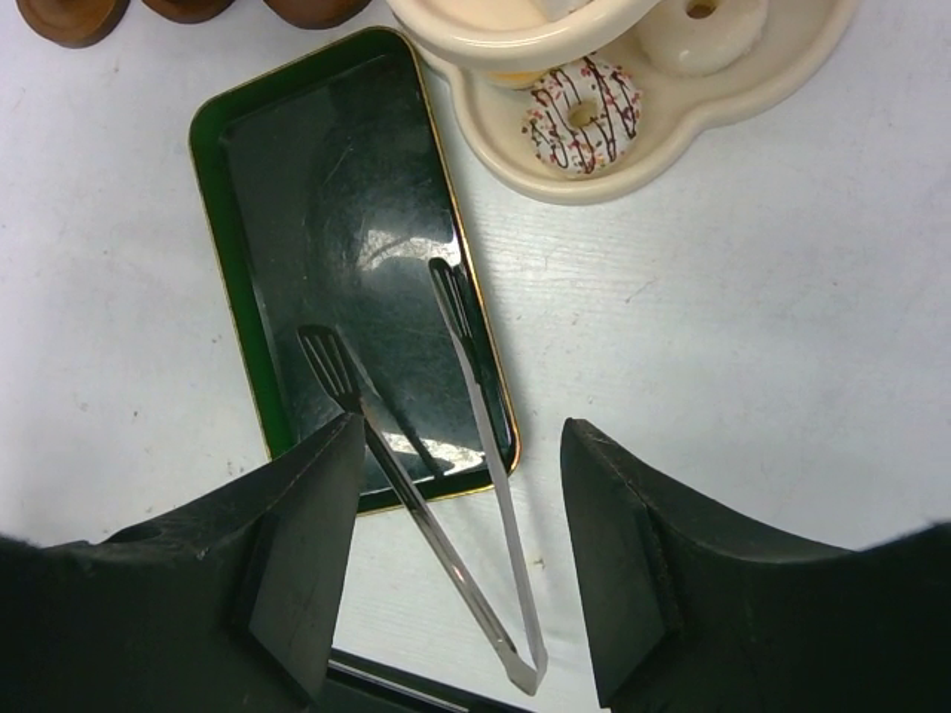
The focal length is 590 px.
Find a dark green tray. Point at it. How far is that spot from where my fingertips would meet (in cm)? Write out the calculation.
Where the fingertips would meet: pixel (461, 428), depth ≈ 14.9 cm
Dark green tray: pixel (329, 196), depth ≈ 41.8 cm
Forward = object depth − fingertip depth = 41.8 − 14.9 = 26.9 cm
Right of the fingertips ≈ -10.0 cm
Down from the fingertips ≈ -13.2 cm
Distance = √(forward² + right² + down²) = √(26.9² + (-10.0)² + (-13.2)²) = 31.6 cm
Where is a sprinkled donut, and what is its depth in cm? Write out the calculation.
Position in the image: (583, 118)
Opposite edges: (533, 145), (633, 86)
Size in pixels = √((633 − 533)² + (145 − 86)²) = 116 px
Physical size ≈ 6.5 cm
Depth = focal length × physical size ÷ size in pixels = 590 × 6.5 ÷ 116 = 33.1 cm
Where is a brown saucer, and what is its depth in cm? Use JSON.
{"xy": [70, 23], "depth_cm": 46.0}
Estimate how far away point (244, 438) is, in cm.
45.0
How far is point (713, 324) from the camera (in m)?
0.360
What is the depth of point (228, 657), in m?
0.067
